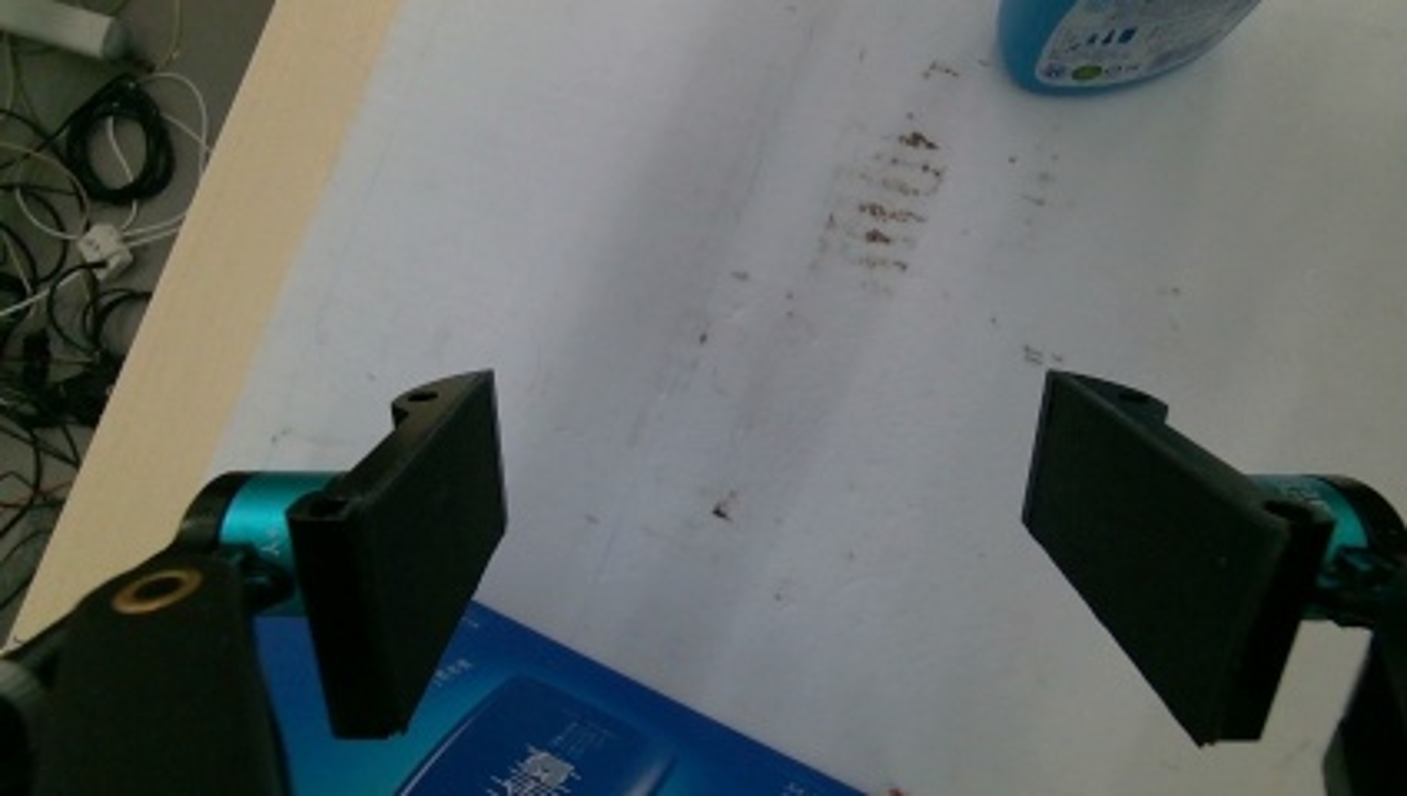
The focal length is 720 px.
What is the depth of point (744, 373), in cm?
31.2
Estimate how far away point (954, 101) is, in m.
0.31
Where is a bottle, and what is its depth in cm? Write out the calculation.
Position in the image: (1083, 44)
Endpoints: (1000, 46), (1209, 46)
Apparent span = 1209 − 1000 = 209 px
Actual span ≈ 7.7 cm
Depth = focal length × actual span ÷ apparent span = 720 × 7.7 ÷ 209 = 26.5 cm
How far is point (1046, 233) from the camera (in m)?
0.30
